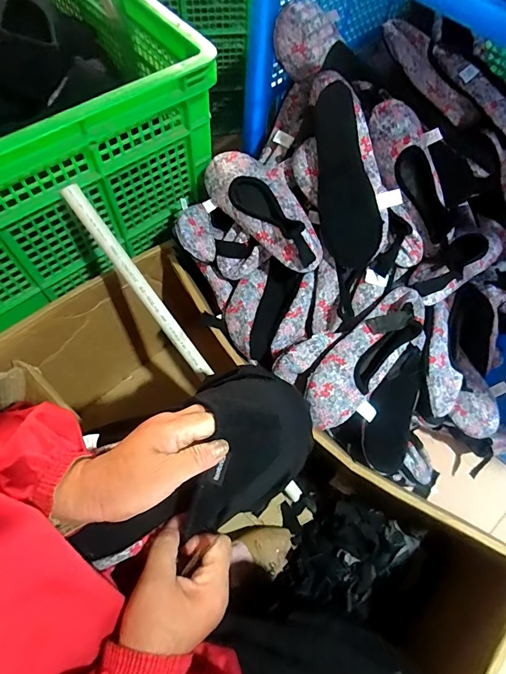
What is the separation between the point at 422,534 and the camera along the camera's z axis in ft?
2.218

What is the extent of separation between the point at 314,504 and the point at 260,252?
0.496m

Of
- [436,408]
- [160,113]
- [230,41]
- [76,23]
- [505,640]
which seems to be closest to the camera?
[505,640]

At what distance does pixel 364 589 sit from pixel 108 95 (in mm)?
831

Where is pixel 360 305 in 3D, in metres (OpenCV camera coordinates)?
(0.174, -0.051, 0.644)

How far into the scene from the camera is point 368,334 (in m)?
0.598

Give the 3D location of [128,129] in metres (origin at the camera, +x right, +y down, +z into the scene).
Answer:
(-0.173, -0.288, 0.551)

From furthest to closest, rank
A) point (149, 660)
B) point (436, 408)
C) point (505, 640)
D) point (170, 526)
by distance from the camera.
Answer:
1. point (436, 408)
2. point (505, 640)
3. point (170, 526)
4. point (149, 660)

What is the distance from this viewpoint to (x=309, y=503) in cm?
77.9

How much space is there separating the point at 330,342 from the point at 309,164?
286mm

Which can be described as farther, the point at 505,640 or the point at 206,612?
the point at 505,640

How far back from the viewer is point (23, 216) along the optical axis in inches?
21.23

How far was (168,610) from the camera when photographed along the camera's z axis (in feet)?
1.004

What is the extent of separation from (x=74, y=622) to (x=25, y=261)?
48.9cm

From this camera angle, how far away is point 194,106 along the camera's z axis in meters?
0.594

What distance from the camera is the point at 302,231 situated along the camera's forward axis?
0.570 metres

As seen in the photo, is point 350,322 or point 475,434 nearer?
point 350,322

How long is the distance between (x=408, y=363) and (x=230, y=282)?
31.9 cm

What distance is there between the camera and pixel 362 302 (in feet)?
2.112

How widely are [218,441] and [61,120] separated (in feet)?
1.387

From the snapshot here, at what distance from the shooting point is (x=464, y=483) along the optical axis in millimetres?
820

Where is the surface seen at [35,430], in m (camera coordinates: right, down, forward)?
(-0.179, 0.077, 0.328)

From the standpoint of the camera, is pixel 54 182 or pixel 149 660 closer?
pixel 149 660
